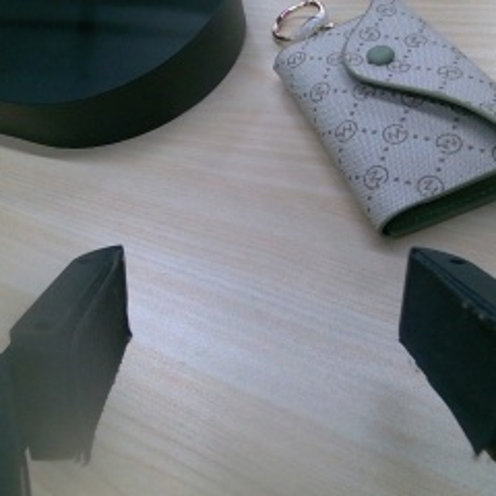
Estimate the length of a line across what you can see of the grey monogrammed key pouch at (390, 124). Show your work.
Actual size ~ 6.0 cm
Opposite edges: (335, 160), (478, 69)
Size in the image = sqrt((478 - 335)**2 + (160 - 69)**2) = 169 px
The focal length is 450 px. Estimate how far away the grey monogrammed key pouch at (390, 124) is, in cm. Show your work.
Depth = focal length * actual size / size in the image = 450 * 6.0 / 169 = 16.0 cm
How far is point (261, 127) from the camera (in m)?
0.20
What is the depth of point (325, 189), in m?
0.18
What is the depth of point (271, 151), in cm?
19.4
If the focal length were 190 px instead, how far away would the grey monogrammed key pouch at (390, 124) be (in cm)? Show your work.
Depth = focal length * actual size / size in the image = 190 * 6.0 / 169 = 6.7 cm
